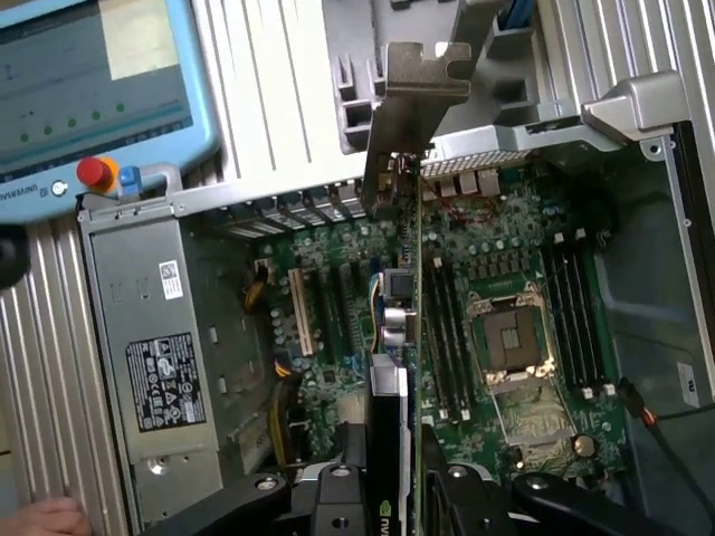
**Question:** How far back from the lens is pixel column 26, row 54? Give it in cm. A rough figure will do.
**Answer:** 47 centimeters.

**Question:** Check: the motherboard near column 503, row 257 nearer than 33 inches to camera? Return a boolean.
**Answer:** True

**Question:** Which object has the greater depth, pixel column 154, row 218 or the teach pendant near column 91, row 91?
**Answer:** The teach pendant near column 91, row 91.

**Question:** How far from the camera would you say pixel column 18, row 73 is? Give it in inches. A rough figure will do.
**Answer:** 18 inches.

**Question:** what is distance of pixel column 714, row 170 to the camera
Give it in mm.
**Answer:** 431 millimeters.

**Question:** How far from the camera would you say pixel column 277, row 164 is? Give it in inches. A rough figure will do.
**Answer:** 19 inches.

